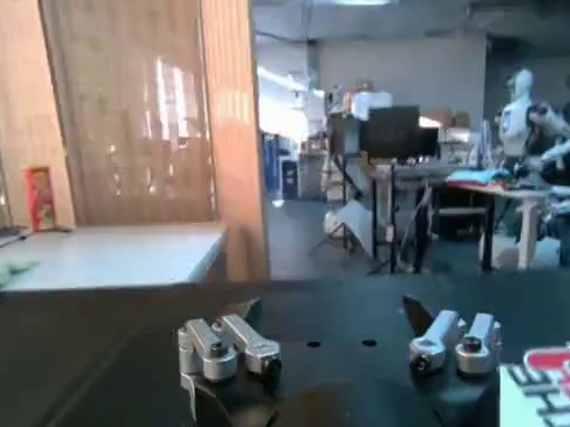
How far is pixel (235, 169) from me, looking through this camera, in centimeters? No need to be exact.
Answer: Its depth is about 130 cm.
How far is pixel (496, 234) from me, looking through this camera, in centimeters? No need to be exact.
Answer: Its depth is about 296 cm.
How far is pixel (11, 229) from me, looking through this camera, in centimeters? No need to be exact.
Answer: Its depth is about 131 cm.
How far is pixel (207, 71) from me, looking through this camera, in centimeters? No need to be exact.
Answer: Its depth is about 144 cm.
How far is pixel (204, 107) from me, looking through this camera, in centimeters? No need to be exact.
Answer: Its depth is about 152 cm.
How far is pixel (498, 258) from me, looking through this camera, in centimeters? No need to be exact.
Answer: Its depth is about 277 cm.
